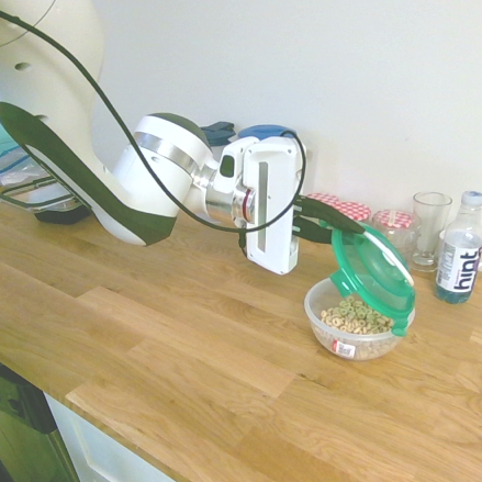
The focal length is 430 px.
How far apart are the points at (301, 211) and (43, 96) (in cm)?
31.9
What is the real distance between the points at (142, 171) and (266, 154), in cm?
15.6
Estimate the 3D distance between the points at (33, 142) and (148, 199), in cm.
15.4
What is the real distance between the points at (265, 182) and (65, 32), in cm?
28.7
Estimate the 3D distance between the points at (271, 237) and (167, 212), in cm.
15.0
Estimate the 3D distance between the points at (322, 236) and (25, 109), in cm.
35.8
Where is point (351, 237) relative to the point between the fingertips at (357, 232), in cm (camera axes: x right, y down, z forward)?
-0.8, 0.8, -0.5
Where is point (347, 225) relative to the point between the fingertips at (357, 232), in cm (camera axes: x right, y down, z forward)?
-1.4, -0.8, -1.1
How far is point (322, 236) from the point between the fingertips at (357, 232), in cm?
4.9
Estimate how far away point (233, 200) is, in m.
0.59
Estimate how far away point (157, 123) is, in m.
0.54
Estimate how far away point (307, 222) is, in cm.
59.4
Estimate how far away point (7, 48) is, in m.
0.33
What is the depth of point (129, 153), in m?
0.54
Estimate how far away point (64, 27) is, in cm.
33.9
